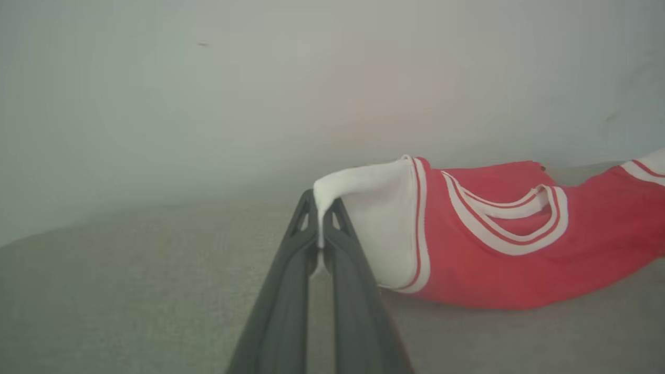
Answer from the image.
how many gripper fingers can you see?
there are two gripper fingers.
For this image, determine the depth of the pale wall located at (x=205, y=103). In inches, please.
14.9 inches or so.
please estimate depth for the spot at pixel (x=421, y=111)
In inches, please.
That's 17.3 inches.
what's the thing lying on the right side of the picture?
it's a piece of clothing that looks like a shirt.
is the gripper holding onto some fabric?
yes, it is
